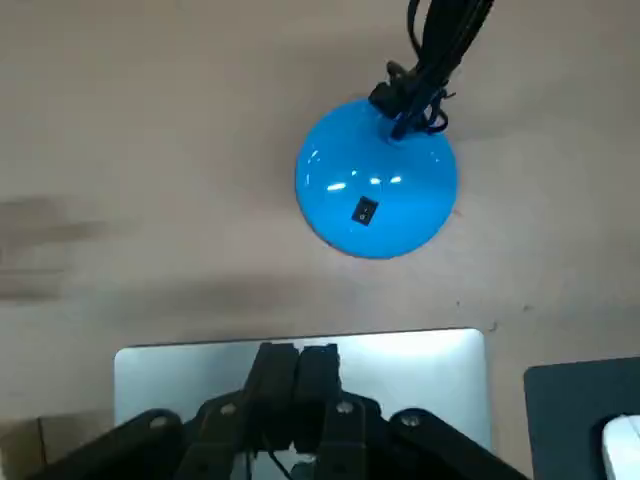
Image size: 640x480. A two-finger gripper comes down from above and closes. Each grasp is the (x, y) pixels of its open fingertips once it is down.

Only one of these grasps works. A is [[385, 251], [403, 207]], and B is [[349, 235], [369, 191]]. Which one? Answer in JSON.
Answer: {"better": "B", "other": "misses"}

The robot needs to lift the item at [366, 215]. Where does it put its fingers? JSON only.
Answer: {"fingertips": [[341, 204], [382, 224]]}

